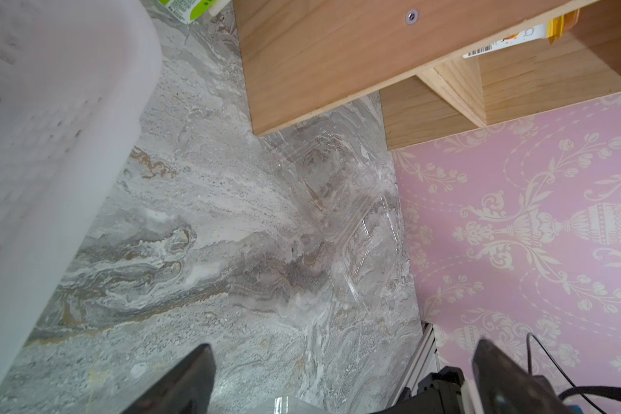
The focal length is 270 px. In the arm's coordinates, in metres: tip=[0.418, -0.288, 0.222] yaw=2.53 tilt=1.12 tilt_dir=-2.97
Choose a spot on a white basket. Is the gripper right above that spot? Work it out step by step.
White basket: pixel (53, 179)
Going straight down, the gripper lands at: (130, 308)
Offset right in the picture ≈ -0.067 m
Offset up in the picture ≈ 0.064 m
Picture right, in the arm's axes = (cos(yaw), sin(yaw)) = (cos(2.53), sin(2.53)) = (-0.819, 0.574)
Picture up, in the arm's axes = (-sin(yaw), cos(yaw)) = (-0.574, -0.819)
Move = offset right · picture right + offset up · picture up = -0.067 · (-0.819, 0.574) + 0.064 · (-0.574, -0.819) = (0.018, -0.091) m
New position = tip + move = (0.418, -0.288) + (0.018, -0.091) = (0.436, -0.379) m
Length of the move = √(0.018² + (-0.091)²) = 0.093 m
Lined up (within 0.02 m)? 0.093 ≥ 0.02, so no
